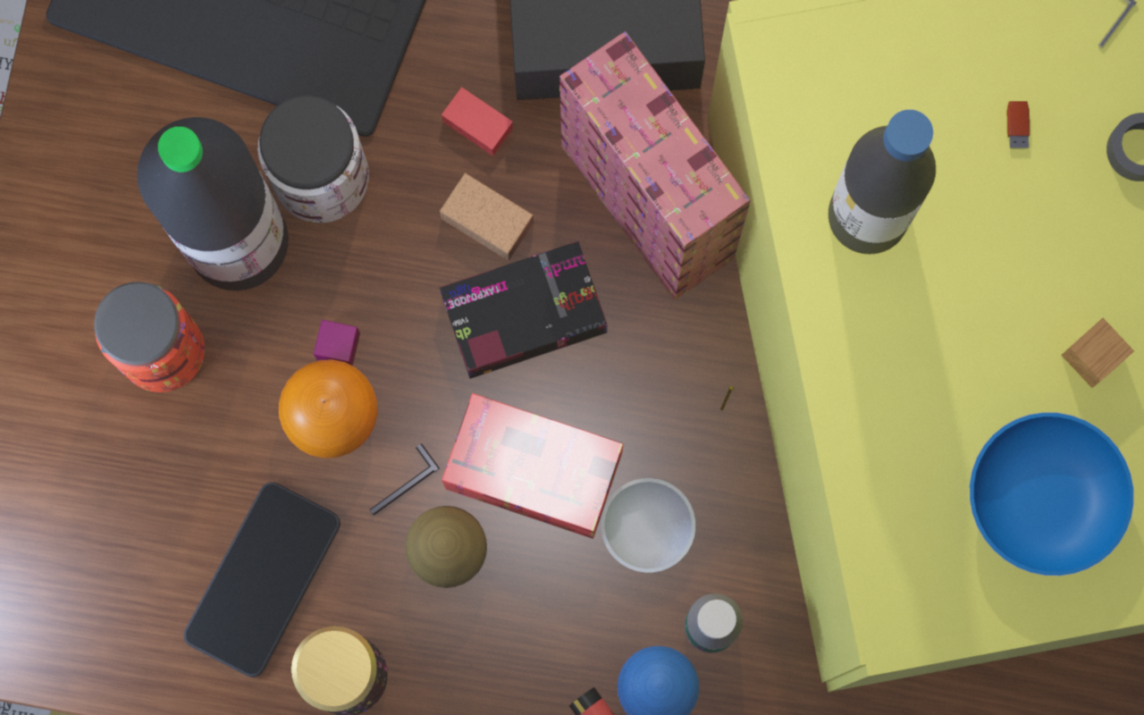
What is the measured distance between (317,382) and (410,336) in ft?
0.370

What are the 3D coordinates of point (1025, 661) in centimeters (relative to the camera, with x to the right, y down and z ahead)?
(37.4, 25.1, 204.8)

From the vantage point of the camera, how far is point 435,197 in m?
2.117

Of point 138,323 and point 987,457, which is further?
point 138,323

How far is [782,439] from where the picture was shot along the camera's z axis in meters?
2.004

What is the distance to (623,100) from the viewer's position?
191.1cm

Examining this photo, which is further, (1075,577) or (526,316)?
(526,316)

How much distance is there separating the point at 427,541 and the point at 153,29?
0.510 m

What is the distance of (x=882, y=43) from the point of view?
6.038ft

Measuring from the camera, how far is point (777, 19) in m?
1.844

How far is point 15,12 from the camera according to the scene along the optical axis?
2.988 m

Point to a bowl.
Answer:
[648, 525]

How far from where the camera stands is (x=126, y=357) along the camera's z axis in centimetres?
196.3

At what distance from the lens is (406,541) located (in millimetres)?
2027

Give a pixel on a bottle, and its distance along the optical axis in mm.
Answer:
(884, 184), 1653 mm

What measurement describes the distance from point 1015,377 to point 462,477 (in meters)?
0.471

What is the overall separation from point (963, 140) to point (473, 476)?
0.486 m

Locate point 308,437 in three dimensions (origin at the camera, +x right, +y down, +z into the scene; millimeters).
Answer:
(-214, 65, 2018)

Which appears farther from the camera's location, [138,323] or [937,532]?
[138,323]
